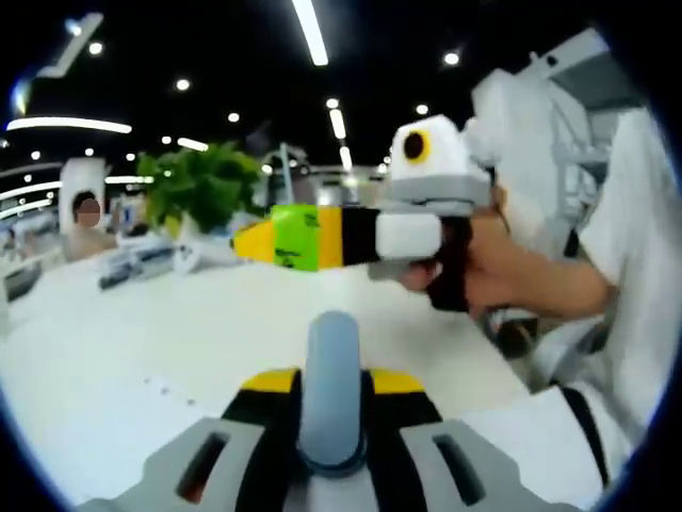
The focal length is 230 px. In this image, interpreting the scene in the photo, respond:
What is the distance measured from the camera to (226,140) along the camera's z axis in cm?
412.9

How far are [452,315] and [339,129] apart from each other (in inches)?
198.10

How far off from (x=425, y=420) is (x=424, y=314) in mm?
171

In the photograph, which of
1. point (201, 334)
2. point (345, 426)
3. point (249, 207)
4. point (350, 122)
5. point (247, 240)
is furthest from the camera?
point (350, 122)

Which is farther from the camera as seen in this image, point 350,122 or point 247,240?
point 350,122

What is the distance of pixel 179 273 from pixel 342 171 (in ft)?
17.841

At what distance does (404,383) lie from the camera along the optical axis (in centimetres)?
8.9

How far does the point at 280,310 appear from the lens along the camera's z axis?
0.229m

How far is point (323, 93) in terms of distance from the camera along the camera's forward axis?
294.2 centimetres

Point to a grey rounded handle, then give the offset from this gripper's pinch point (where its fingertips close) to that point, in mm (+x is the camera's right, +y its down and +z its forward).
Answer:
[331,388], offset (0, -5, -50)

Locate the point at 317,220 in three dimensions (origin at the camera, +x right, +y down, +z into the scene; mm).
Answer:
(-9, -19, 94)

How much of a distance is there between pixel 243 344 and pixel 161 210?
41.6cm

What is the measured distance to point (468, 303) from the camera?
0.167 metres

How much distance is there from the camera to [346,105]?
3.329 meters

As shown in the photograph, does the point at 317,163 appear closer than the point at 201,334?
No

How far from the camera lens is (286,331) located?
190 mm

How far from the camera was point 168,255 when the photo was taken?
429mm

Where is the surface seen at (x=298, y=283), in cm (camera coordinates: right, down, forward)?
(-5.7, 2.6, 31.5)
